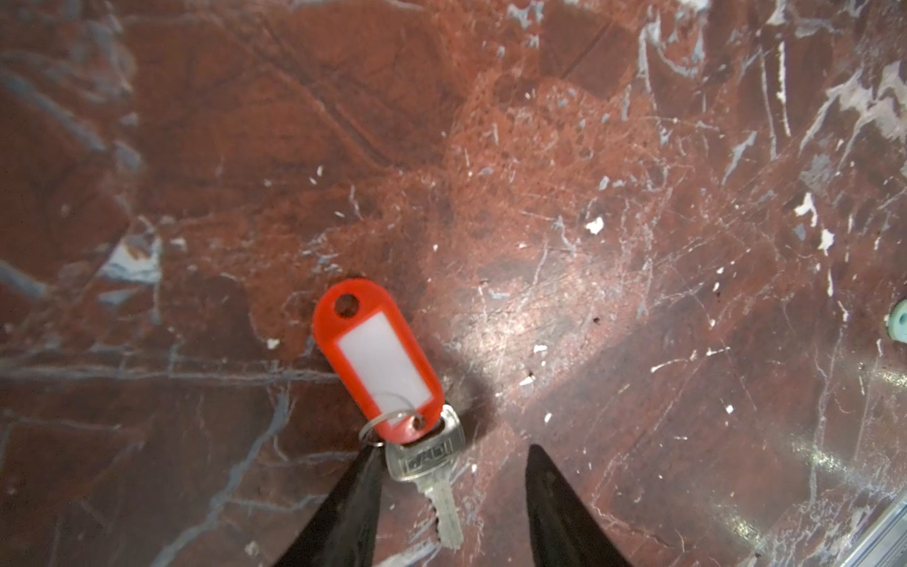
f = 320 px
gripper close to the red-tagged key at 363,335: should it move right or left to line up? Format: JSON
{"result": "left"}

In camera-relative terms, what left/right, up/down and forward/back movement carries the small silver key at 420,463 to the position of the red-tagged key at 363,335? (in millimetres) Roughly is fine. Use signs: + is left and up and forward. Format: JSON
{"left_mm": 14, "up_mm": 39, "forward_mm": -14}

